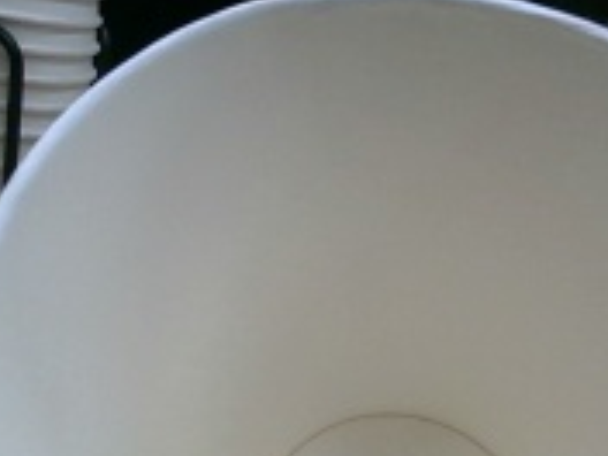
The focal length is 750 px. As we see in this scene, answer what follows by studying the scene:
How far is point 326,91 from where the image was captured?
0.09 metres

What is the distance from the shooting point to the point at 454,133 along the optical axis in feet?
0.30

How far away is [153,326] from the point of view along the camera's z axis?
94 mm

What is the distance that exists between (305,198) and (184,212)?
0.054 feet

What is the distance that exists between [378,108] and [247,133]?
0.02 metres

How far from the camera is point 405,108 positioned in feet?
0.30

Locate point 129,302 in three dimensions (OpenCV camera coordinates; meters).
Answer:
(-0.021, 0.009, 0.090)

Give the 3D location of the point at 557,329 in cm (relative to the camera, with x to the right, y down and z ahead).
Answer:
(3.3, 1.3, 9.7)

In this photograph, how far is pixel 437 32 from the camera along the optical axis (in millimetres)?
87

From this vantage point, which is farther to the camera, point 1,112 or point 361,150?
point 1,112

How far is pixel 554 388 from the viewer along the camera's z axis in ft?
0.33

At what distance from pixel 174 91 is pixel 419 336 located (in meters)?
0.05

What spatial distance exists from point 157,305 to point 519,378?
0.05m

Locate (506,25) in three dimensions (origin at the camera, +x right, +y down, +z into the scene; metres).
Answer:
(0.023, -0.023, 0.084)

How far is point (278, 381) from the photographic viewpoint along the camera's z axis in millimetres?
119

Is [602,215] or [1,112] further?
[1,112]

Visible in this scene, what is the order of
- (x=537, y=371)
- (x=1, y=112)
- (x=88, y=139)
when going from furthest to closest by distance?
(x=1, y=112)
(x=537, y=371)
(x=88, y=139)

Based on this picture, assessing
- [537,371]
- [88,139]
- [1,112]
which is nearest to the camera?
[88,139]

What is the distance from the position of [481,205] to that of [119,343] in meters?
0.05

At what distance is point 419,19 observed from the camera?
0.283ft

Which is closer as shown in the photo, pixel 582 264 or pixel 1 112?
pixel 582 264

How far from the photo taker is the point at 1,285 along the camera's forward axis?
0.231 feet

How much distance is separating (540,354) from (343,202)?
0.03 metres
